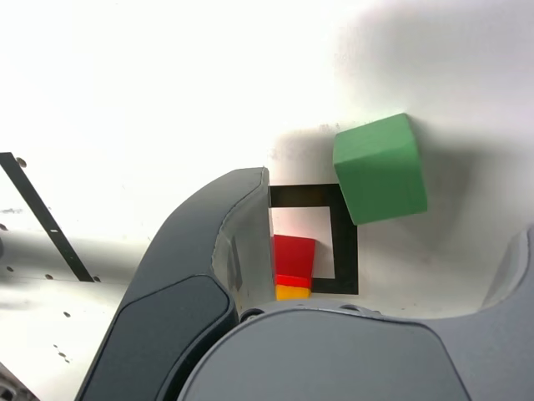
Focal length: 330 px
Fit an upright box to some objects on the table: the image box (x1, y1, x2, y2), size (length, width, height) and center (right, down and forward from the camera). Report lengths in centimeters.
- green block: [333, 114, 427, 225], [4.2, 3.9, 4.0], [6.2, -1.9, 18.1] cm

